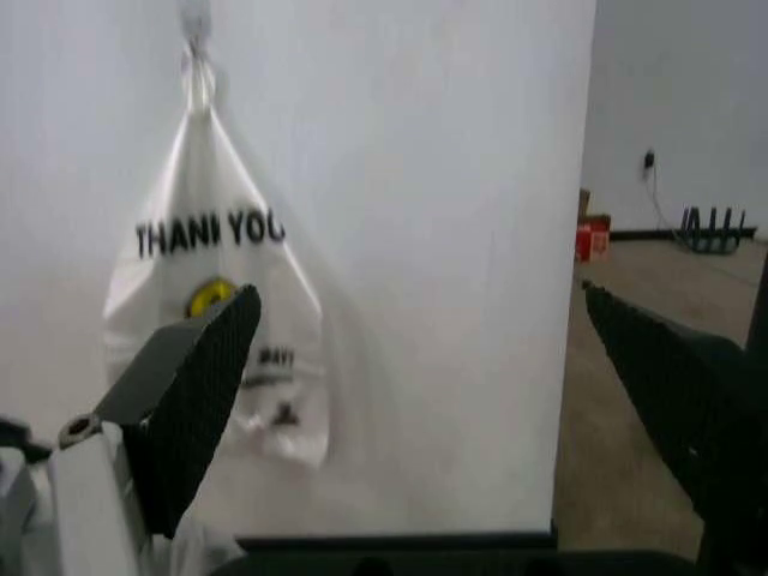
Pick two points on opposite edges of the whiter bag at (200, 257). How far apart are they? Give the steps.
Physical span ≈ 23.9 cm
Edges: (117, 263), (290, 251)
Span in pixels = √((290 − 117)² + (263 − 251)²) = 173 px
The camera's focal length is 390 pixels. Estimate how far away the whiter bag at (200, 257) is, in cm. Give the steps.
Depth = focal length × physical span / span in pixels = 390 × 23.9 / 173 = 53.9 cm
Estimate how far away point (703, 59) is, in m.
2.414
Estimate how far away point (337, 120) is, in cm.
52.0
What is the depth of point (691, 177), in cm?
251.8
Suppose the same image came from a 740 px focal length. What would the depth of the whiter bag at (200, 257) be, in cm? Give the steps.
Depth = focal length × physical span / span in pixels = 740 × 23.9 / 173 = 102.2 cm
